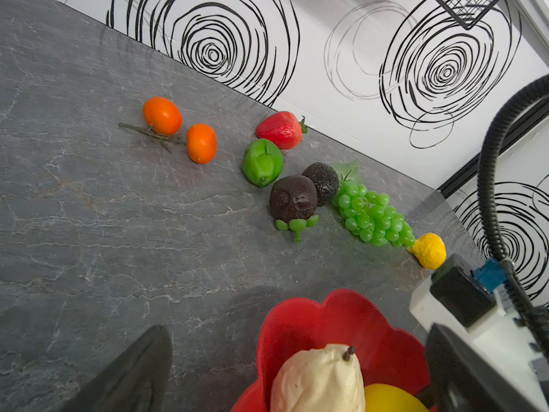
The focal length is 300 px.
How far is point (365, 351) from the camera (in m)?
0.29
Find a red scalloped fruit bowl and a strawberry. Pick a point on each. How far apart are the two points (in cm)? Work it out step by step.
Red scalloped fruit bowl: pixel (301, 325), depth ≈ 25.1 cm
Strawberry: pixel (280, 128), depth ≈ 47.2 cm
Difference in the image plane ≈ 18.1 cm
Depth difference = 47.2 − 25.1 = 22.1 cm
Straight-line distance = √(difference in the image plane² + depth difference²) = √(18.1² + 22.1²) = 28.6 cm
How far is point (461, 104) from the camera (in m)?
0.75
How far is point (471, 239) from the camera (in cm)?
77.8
